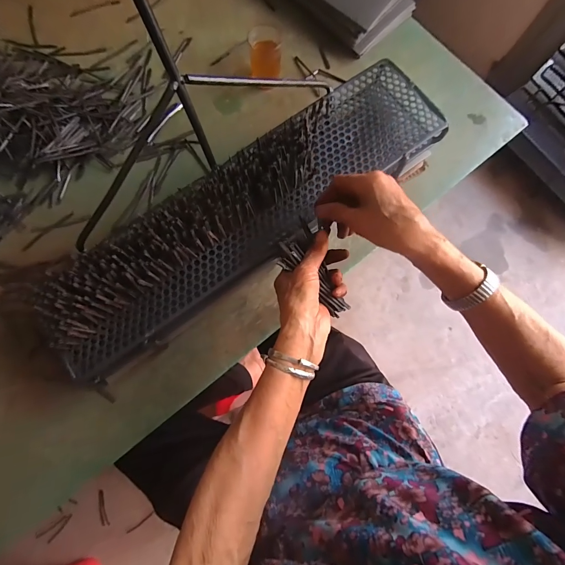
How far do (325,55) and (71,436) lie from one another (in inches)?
30.27

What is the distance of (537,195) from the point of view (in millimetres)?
1227

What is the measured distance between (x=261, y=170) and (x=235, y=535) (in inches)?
15.35

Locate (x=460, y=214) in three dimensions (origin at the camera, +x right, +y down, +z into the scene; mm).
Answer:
(712, -273, 1245)

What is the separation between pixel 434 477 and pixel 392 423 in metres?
0.124

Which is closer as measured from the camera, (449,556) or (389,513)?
(449,556)

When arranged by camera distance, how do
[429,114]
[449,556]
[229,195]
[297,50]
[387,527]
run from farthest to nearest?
[297,50] > [429,114] > [229,195] > [387,527] > [449,556]

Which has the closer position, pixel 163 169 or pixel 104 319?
pixel 104 319

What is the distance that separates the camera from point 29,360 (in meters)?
0.470

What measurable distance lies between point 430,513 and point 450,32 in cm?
165.3

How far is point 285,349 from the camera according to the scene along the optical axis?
12.35 inches

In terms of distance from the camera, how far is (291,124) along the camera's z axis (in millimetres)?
426

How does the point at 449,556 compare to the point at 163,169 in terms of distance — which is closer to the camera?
the point at 449,556

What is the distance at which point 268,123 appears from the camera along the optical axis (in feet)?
1.827

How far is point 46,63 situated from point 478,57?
145.3 centimetres

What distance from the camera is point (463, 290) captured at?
322 millimetres

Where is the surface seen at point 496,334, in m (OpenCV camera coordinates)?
(0.233, 0.057, 0.339)

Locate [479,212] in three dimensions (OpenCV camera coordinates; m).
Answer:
(0.783, -0.280, 1.235)

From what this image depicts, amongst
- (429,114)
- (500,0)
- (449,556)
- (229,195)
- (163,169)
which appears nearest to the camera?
(449,556)

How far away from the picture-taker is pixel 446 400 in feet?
3.448

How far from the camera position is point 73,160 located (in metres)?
0.521

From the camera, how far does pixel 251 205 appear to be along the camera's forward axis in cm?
40.9

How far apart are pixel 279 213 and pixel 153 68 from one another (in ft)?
1.321
